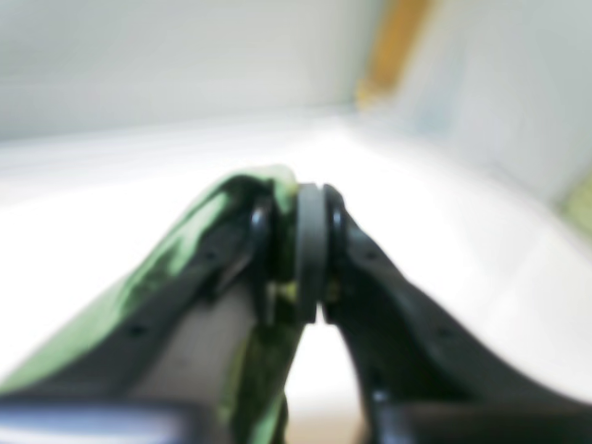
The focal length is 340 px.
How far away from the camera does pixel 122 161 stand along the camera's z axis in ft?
1.517

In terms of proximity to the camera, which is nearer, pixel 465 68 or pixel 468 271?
pixel 468 271

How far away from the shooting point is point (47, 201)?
0.399 meters

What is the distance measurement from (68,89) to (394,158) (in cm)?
47.3

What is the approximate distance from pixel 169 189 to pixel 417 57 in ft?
1.700

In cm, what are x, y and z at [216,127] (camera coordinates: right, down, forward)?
(-12.9, -15.2, 54.3)

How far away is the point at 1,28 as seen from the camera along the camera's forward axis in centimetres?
36.8

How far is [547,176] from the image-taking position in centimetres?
48.7

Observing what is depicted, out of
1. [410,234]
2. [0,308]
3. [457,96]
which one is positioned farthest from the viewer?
[457,96]

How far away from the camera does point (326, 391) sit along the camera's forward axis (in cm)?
27.9

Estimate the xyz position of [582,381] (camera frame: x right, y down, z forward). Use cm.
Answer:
(26.4, 14.7, 30.6)

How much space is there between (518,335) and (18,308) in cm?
48.3

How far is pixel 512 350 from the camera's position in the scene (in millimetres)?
321

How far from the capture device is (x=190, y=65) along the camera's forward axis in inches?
18.97

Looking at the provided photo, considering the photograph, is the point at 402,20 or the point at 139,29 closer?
the point at 139,29

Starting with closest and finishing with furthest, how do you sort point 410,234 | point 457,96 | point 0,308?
point 0,308
point 410,234
point 457,96

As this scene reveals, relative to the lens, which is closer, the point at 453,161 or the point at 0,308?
the point at 0,308

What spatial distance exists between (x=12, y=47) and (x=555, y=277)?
68.7 cm

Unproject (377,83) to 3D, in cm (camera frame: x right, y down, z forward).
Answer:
(17.0, -28.8, 70.1)

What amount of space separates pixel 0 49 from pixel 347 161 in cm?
45.5

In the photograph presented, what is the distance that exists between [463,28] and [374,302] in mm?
626

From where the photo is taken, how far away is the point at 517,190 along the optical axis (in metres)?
0.497

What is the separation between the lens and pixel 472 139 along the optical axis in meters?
0.569
